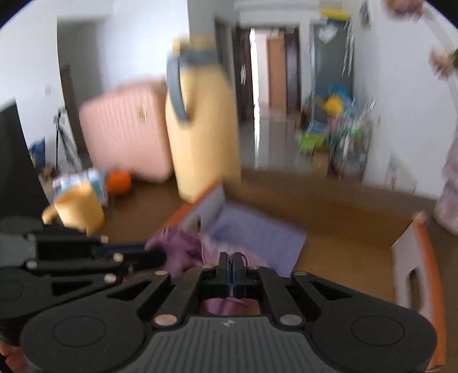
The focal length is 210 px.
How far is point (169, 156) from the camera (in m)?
0.460
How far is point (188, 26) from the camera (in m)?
1.887
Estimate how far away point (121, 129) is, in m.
0.435
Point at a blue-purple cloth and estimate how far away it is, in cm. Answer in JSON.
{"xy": [272, 240], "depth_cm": 29.0}
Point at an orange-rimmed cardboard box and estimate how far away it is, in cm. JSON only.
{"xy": [349, 242], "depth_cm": 30.2}
